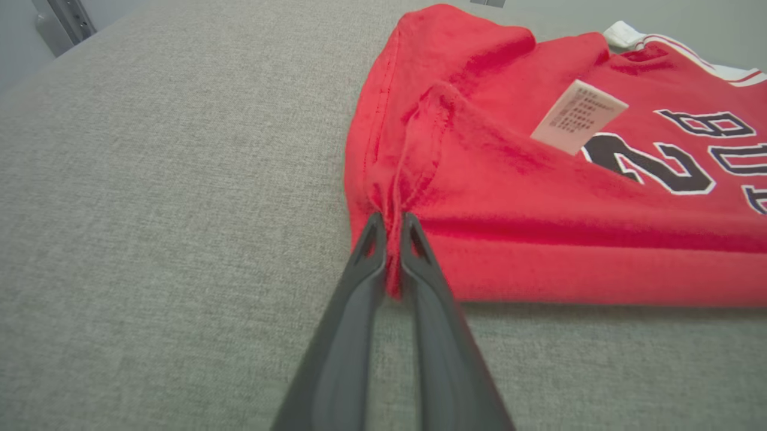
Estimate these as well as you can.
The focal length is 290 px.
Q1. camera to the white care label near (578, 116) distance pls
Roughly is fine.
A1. 13 cm

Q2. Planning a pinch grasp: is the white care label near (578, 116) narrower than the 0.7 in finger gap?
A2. no

